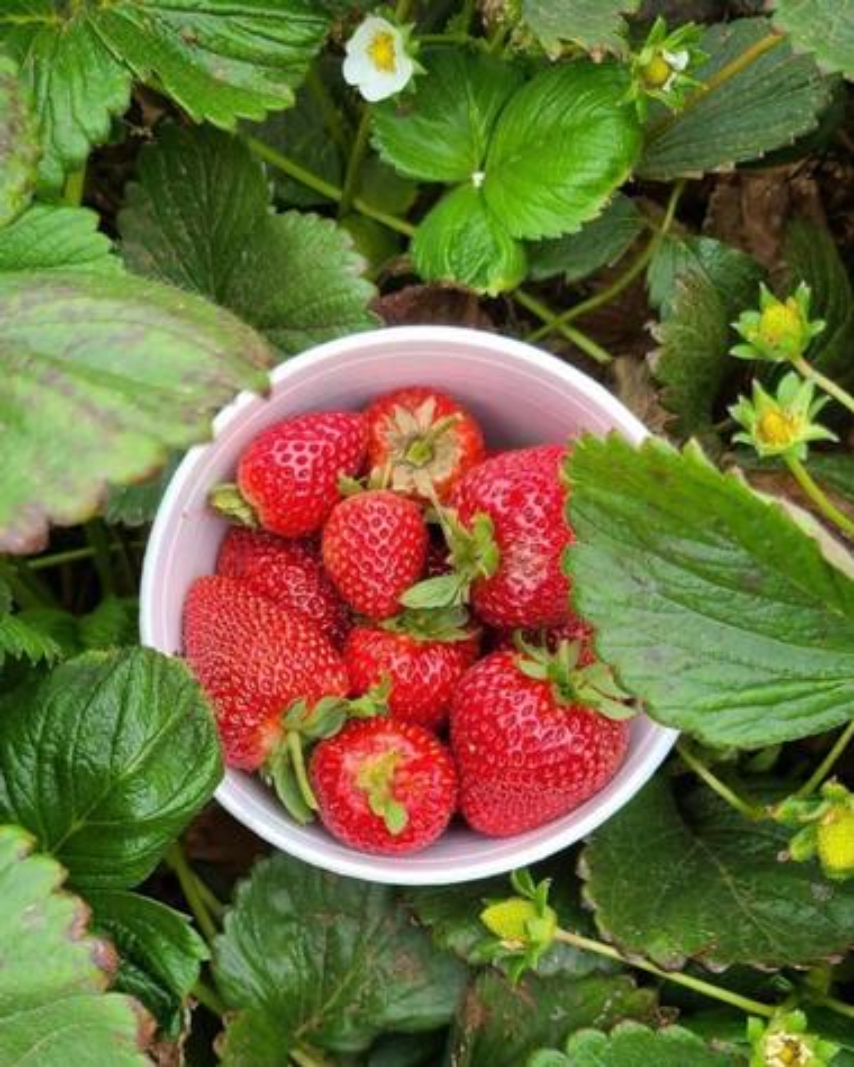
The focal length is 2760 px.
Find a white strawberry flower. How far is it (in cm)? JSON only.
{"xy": [378, 59], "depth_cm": 68.6}
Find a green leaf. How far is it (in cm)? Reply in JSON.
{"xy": [324, 967], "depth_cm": 71.0}
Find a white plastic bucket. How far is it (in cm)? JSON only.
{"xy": [506, 421], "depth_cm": 69.3}
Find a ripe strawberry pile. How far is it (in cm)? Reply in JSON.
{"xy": [401, 630], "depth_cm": 66.3}
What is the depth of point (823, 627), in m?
0.612
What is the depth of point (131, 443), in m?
0.508
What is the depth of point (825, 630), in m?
0.612
